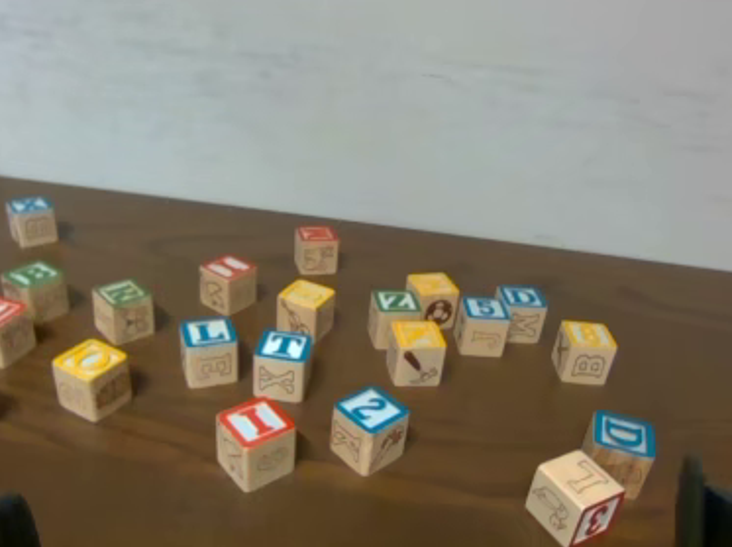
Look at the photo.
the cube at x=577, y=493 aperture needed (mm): 46
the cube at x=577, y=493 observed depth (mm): 297
